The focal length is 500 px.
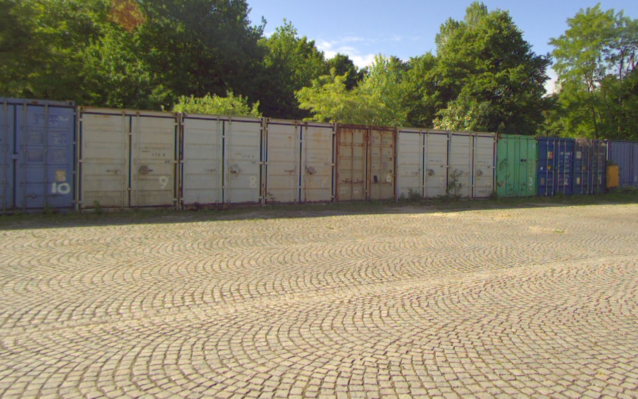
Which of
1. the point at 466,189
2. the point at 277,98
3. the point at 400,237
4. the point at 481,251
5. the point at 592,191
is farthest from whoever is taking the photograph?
the point at 277,98

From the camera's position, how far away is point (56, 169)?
12172 millimetres

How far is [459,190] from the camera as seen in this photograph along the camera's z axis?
18.5 m

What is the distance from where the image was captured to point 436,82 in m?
41.9

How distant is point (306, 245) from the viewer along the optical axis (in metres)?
8.64

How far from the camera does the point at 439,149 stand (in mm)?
17936

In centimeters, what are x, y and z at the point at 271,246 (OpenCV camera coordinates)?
(-80, 77, 857)

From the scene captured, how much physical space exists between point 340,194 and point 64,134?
8012 millimetres

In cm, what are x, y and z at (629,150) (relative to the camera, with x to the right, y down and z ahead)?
(1598, -241, 2480)

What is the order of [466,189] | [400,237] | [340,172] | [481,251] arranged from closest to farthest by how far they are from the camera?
[481,251]
[400,237]
[340,172]
[466,189]

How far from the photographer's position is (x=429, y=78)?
45.6m

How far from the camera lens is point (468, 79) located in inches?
1588

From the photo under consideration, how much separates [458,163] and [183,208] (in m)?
10.2

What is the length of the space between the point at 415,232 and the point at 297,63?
3463 centimetres

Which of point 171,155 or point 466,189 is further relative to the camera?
point 466,189

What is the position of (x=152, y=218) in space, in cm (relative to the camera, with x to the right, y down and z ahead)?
(-389, 40, 1184)

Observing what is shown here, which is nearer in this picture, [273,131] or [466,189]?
[273,131]

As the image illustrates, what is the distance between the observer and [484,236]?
1007cm

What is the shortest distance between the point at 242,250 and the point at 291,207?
646 cm

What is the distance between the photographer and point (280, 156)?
1496cm

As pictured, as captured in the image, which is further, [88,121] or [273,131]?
[273,131]

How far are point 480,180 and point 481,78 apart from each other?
897 inches

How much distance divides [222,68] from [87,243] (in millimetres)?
29968
